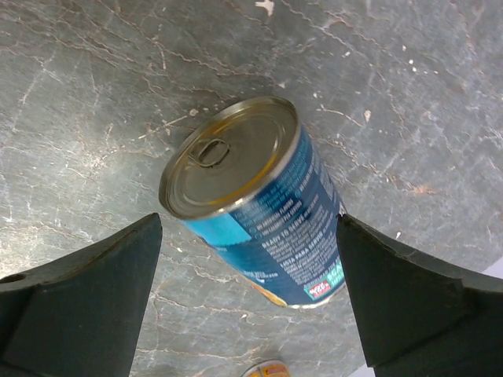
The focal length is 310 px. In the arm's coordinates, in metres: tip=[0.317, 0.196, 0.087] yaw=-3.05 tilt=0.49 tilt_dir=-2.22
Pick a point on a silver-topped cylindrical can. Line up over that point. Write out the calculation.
Silver-topped cylindrical can: pixel (247, 182)
Going straight down, the gripper lands at: (247, 224)
Offset right in the picture ≈ -0.001 m
Offset up in the picture ≈ 0.024 m
Picture right, in the arm's axes = (cos(yaw), sin(yaw)) = (cos(-3.05), sin(-3.05)) = (-0.996, -0.091)
Picture up, in the arm's axes = (-sin(yaw), cos(yaw)) = (0.091, -0.996)
Move = offset right × picture right + offset up × picture up = -0.001 × (-0.996, -0.091) + 0.024 × (0.091, -0.996) = (0.003, -0.024) m
Goal = tip + move = (0.317, 0.196) + (0.003, -0.024) = (0.320, 0.172) m
Length of the move = √(0.003² + (-0.024)²) = 0.024 m
Lined up before moving (within 0.02 m)? 0.024 ≥ 0.02, so no
